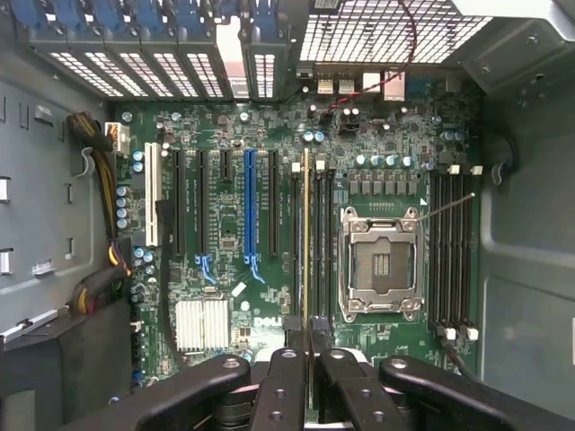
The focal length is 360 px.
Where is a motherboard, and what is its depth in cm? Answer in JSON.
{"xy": [258, 165], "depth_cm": 31.0}
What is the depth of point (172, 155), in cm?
30.1
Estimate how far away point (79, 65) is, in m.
0.227
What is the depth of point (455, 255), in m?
0.316
